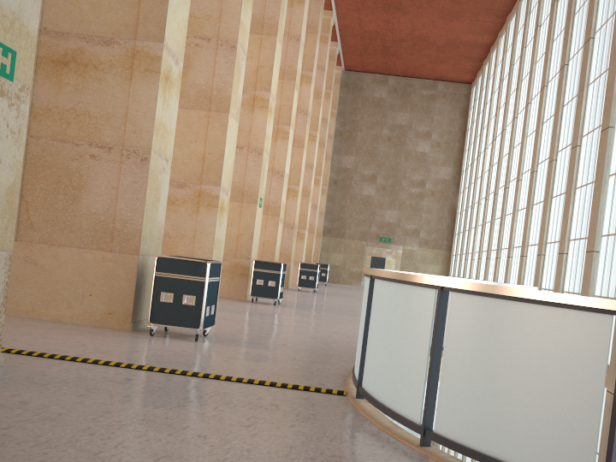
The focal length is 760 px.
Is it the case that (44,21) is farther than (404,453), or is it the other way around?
(44,21)

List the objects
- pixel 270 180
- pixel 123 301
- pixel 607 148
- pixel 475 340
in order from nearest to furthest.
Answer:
pixel 475 340
pixel 123 301
pixel 607 148
pixel 270 180

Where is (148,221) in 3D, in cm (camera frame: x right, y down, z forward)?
(-315, -19, 1516)

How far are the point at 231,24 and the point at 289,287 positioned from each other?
22.1m

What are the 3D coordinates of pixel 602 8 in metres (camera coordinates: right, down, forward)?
(9.32, -7.01, 23.94)

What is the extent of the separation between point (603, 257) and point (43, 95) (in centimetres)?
1461

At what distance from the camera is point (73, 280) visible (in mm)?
14906

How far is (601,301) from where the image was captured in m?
5.99

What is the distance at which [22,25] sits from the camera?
941cm

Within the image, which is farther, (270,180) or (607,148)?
(270,180)

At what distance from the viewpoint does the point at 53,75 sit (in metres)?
15.2

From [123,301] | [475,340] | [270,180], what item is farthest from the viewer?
[270,180]

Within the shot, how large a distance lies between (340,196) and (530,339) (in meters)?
55.6

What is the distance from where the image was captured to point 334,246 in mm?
61887

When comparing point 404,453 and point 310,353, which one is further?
point 310,353

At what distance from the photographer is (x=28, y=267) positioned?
15.0m

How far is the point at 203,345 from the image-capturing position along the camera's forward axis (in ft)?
45.4

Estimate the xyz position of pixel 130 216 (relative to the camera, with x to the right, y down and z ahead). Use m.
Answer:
(-3.43, -0.26, 14.86)

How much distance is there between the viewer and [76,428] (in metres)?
7.00

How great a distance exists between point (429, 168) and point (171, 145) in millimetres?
47184

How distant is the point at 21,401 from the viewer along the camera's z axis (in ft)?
25.7

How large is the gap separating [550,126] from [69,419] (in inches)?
1018

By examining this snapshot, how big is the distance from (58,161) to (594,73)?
1692 cm
